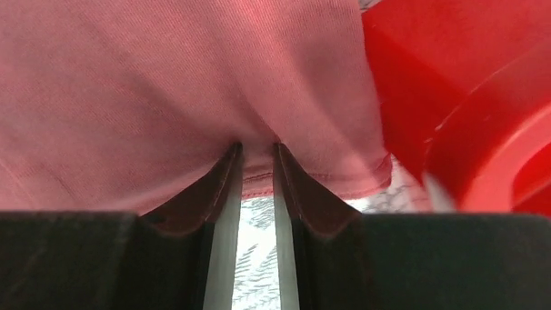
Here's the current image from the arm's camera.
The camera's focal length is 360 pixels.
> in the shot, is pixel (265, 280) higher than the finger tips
No.
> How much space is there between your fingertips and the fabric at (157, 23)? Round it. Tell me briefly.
Looks like 3 inches.
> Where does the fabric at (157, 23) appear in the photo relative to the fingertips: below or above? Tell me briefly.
The fabric at (157, 23) appears above the fingertips in the photo.
